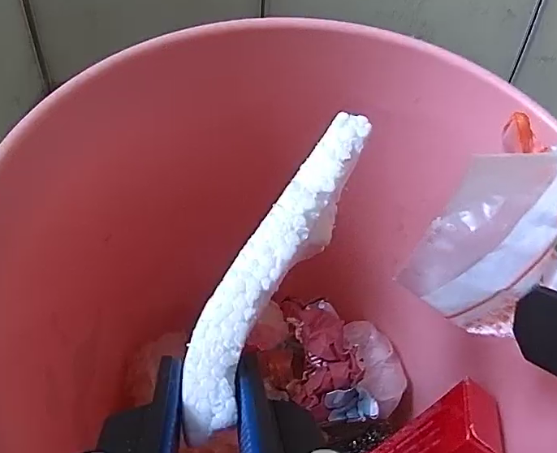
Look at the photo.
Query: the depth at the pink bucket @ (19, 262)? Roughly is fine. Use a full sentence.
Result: As far as I can tell, the pink bucket @ (19, 262) is 14 cm from the camera.
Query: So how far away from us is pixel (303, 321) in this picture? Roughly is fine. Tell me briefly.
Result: Measured from the camera, pixel (303, 321) is 27 cm away.
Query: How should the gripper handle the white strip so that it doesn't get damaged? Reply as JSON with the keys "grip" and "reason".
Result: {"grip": "light and gentle", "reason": "it could crumble or snap if squeezed hard"}
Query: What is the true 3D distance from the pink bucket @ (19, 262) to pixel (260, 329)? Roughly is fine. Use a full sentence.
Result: The segment joining the pink bucket @ (19, 262) and pixel (260, 329) has a length of 15 cm.
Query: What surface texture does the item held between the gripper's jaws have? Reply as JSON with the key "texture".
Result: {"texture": "bumpy, made of small beads pressed together"}
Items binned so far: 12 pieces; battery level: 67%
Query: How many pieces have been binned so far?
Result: 12 pieces
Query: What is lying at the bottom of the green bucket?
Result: The bucket is pink; crumpled rubbish lies in it.
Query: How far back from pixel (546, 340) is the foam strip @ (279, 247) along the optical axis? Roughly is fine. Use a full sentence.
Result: The range offset of the foam strip @ (279, 247) beyond pixel (546, 340) is 2 cm.
